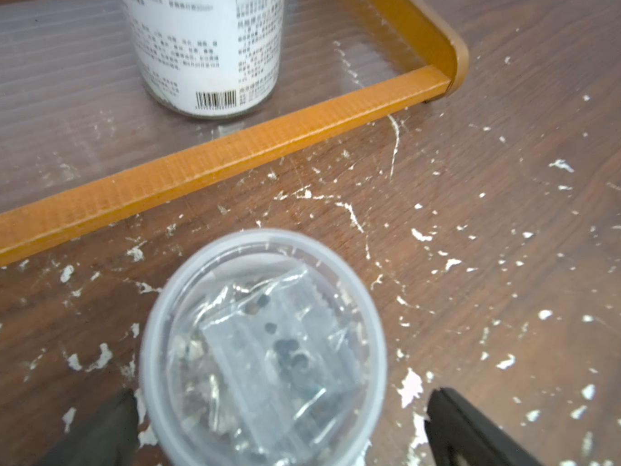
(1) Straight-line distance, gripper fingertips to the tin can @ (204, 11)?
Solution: Approximately 0.140 m.
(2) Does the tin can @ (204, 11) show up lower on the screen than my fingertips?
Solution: No.
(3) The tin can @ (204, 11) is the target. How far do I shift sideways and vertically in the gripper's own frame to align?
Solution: 0.030 m to the left / 0.106 m up.
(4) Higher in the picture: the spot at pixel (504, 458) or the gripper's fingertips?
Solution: The gripper's fingertips.
